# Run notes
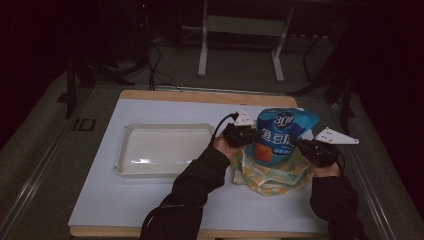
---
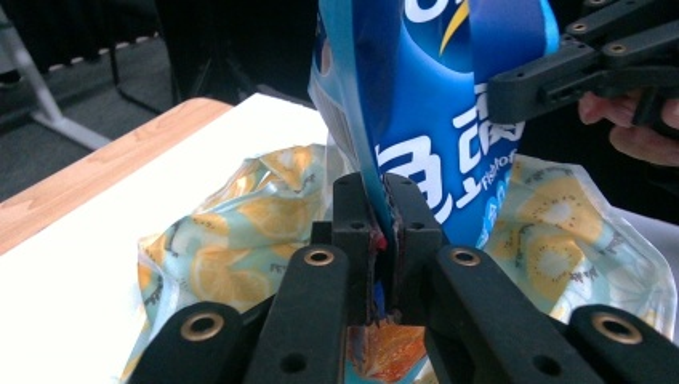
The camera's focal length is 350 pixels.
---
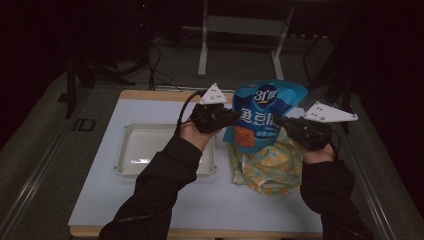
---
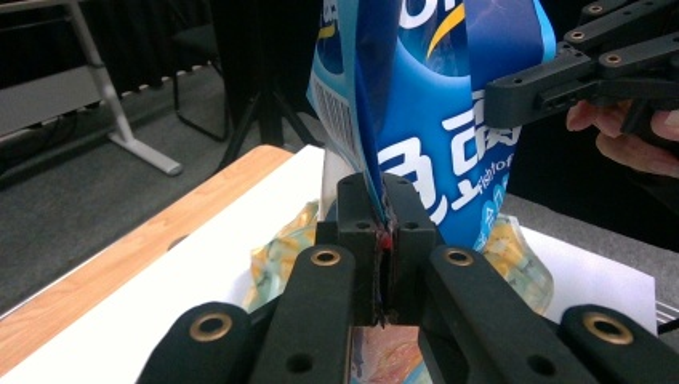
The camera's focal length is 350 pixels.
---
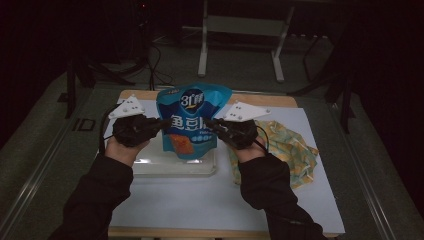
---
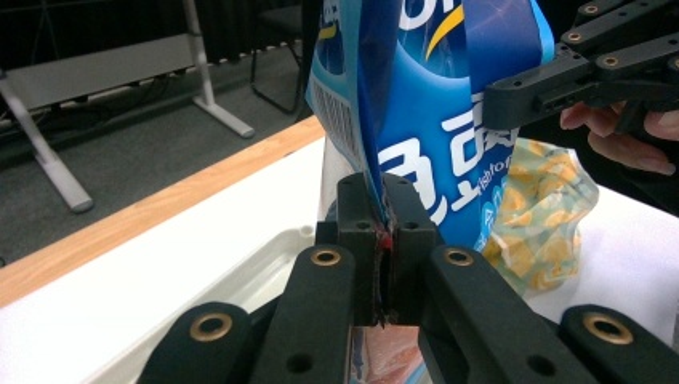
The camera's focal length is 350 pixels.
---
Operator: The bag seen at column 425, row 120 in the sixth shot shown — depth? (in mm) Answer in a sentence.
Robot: The bag seen at column 425, row 120 in the sixth shot shown sits 117 mm from the camera.
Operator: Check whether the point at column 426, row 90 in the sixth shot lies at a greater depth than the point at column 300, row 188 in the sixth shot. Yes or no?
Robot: no
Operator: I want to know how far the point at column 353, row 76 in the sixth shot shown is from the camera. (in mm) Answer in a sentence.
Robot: The z-distance from the camera to the point at column 353, row 76 in the sixth shot shown is 83 mm.
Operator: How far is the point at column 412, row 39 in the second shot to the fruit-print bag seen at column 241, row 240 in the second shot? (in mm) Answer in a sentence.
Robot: In the real scene, the point at column 412, row 39 in the second shot and the fruit-print bag seen at column 241, row 240 in the second shot are separated by 172 mm, point to point.
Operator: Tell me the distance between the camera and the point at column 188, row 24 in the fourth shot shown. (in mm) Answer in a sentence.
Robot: In camera coordinates, the point at column 188, row 24 in the fourth shot shown has a depth of 2126 mm.
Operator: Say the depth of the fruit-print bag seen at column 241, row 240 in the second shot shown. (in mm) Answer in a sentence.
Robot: From where the picture was taken, the fruit-print bag seen at column 241, row 240 in the second shot shown is about 228 mm away.
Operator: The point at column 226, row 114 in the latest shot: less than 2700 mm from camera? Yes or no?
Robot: yes
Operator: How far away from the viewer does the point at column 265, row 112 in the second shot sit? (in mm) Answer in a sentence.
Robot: The image puts the point at column 265, row 112 in the second shot at a depth of 404 mm.
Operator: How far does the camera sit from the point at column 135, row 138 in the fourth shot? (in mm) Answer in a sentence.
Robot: Relative to the camera, the point at column 135, row 138 in the fourth shot sits at a depth of 1717 mm.
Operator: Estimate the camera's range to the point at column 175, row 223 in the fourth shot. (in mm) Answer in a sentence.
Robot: Measured from the camera, the point at column 175, row 223 in the fourth shot is 475 mm away.
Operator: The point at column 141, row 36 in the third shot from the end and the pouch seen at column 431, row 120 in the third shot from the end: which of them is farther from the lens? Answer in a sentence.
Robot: Out of the point at column 141, row 36 in the third shot from the end and the pouch seen at column 431, row 120 in the third shot from the end, the one further from the camera is the point at column 141, row 36 in the third shot from the end.
